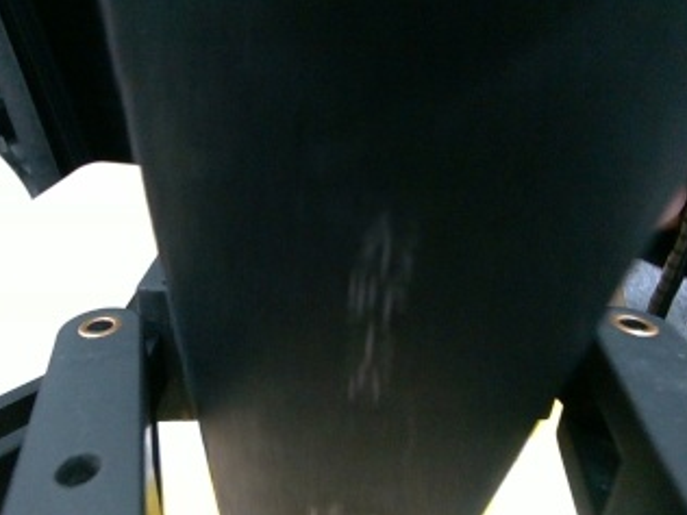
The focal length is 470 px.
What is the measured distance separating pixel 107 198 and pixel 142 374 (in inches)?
20.60

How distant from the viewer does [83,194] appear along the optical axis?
52.7 cm

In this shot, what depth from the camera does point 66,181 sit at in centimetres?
55.4

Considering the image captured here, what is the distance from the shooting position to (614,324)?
0.248ft

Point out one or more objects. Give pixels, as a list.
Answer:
- black book (388, 214)

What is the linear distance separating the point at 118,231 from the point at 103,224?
26mm

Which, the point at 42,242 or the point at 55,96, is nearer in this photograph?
the point at 42,242

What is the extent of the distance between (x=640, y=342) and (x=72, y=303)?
0.41 m

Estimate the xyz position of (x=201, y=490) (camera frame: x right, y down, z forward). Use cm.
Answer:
(-7.9, 12.9, 25.4)

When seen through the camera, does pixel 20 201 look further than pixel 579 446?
Yes

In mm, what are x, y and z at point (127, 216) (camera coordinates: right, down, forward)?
(-231, -44, 485)

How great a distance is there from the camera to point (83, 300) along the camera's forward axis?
380 millimetres

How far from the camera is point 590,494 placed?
0.222 feet

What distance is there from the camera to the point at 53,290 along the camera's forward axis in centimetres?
39.1

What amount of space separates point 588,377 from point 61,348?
78 millimetres

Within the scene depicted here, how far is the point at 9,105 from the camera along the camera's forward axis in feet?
4.07

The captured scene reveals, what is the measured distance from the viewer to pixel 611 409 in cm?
6.5

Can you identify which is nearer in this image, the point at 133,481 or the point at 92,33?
the point at 133,481
